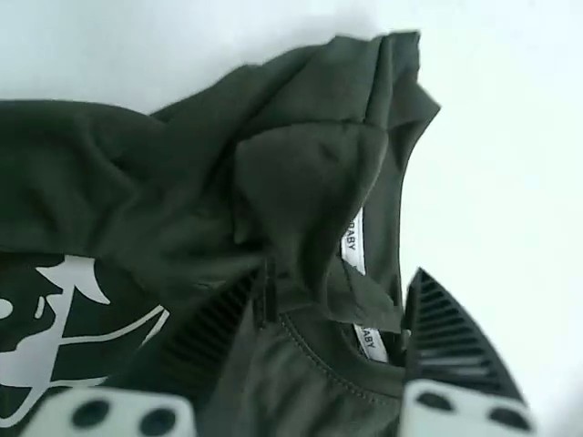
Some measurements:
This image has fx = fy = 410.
[request] In this picture, how far from the camera is the spot at (536, 407), in cm? Reply in plain English.
[reply] I'd say 18.8 cm.
[request] What distance is the spot at (541, 330) from the camera at, in cm? Reply in plain English.
[reply] The spot at (541, 330) sits about 18.4 cm away.
[request] Estimate the distance between the camera and the spot at (442, 77). [cm] Reply in plain English.
[reply] Estimated at 17.3 cm.
[request] quick q: the spot at (531, 165) under 9.7 cm from the cam? True or false?
[reply] false
[request] what's the real distance the spot at (541, 330) to the spot at (536, 407)
[cm] Reply in plain English.
[reply] About 3.6 cm apart.
[request] Estimate how far from the lens the spot at (99, 30) is. [cm] Reply in plain English.
[reply] Maybe 17.3 cm.
[request] Compute the depth of the spot at (545, 28) in camera coordinates. [cm] Reply in plain English.
[reply] Somewhere near 17.0 cm.
[request] Please determine how far apart the spot at (99, 30) and the spot at (545, 28) are. [cm] Reply in plain English.
[reply] That's roughly 18.6 cm.
